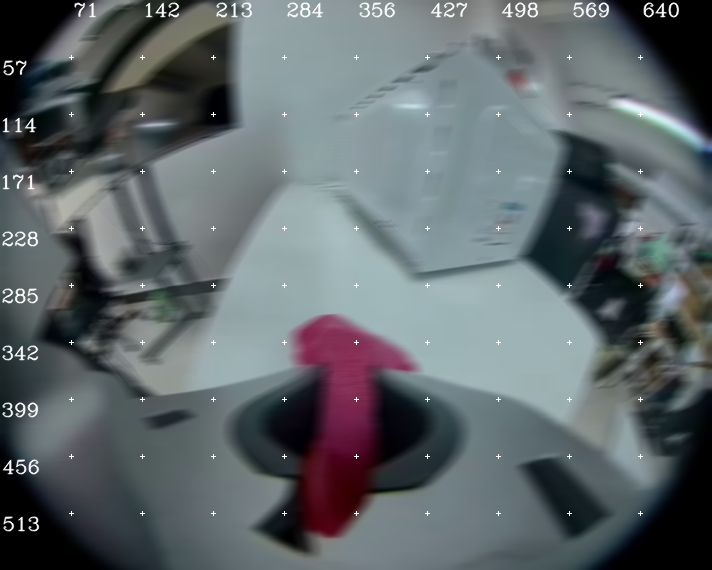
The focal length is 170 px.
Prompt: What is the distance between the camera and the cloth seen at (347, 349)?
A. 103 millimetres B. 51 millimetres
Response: A

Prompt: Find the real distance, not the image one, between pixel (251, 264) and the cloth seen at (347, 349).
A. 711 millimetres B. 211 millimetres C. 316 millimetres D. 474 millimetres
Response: B

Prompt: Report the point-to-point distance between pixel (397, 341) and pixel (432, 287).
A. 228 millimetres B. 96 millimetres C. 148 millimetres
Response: B

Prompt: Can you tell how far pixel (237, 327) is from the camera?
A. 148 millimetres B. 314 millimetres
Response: A

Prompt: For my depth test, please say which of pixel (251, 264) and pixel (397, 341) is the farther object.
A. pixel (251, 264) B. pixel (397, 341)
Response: A

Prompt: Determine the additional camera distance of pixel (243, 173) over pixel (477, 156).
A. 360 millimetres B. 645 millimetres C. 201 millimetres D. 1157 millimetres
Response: B

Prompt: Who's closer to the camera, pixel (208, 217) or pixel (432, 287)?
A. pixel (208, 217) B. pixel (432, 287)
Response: B

